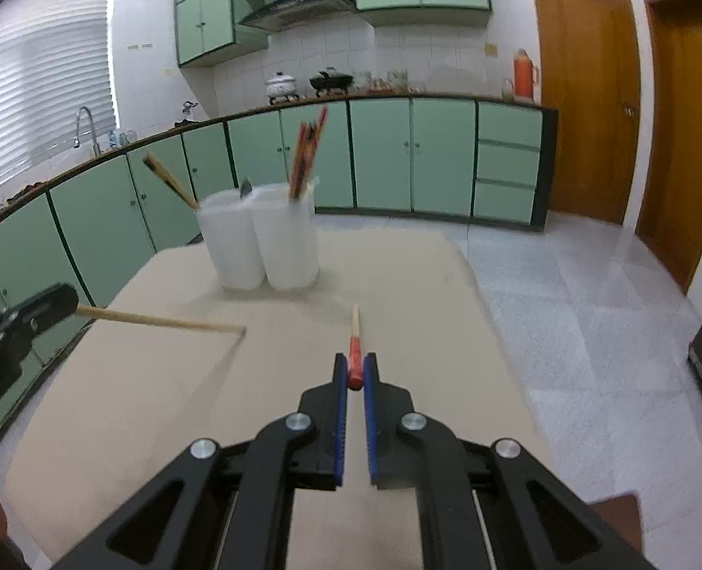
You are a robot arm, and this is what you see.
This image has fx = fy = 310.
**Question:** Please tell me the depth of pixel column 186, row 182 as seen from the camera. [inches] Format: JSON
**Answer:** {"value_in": 64.4}

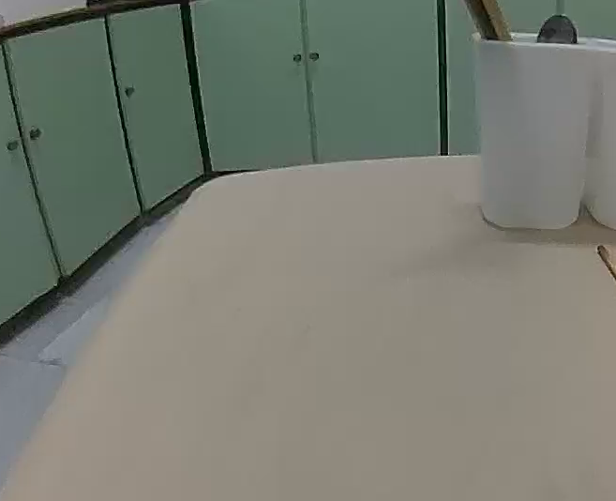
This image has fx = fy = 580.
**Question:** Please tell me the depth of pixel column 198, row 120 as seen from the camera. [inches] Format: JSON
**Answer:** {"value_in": 86.2}

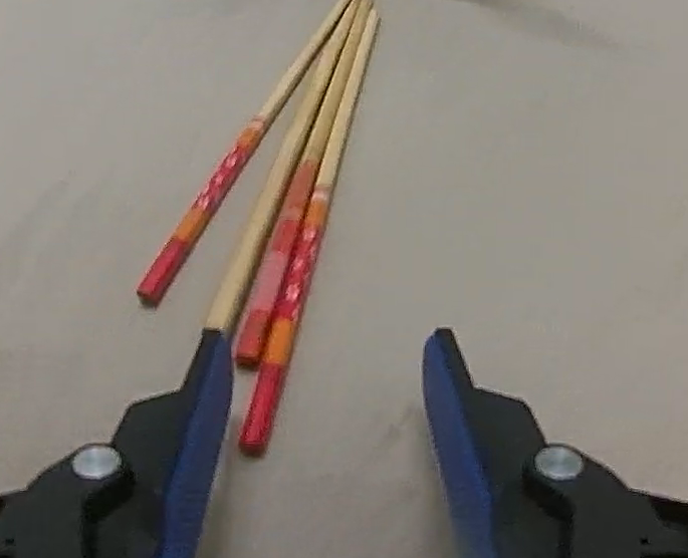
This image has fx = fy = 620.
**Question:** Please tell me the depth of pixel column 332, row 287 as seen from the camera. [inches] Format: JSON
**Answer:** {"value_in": 6.6}

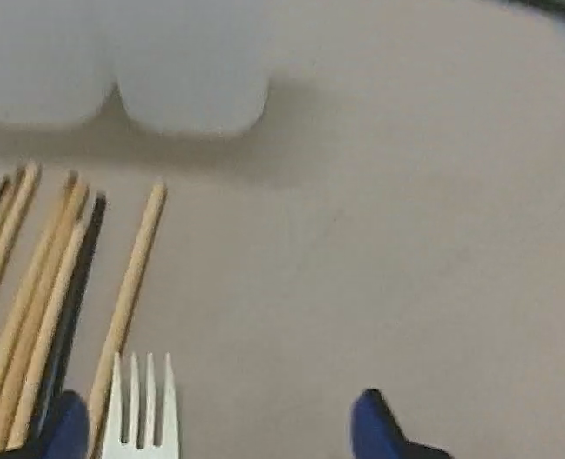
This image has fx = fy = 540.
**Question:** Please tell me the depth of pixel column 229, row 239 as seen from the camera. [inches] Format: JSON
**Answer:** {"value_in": 7.6}

